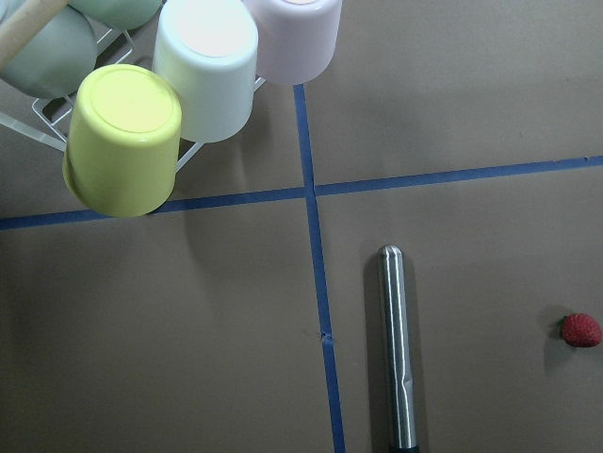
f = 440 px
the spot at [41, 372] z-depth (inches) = 15.1
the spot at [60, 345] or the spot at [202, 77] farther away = spot at [60, 345]
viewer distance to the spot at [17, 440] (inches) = 15.0
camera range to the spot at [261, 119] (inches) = 15.9
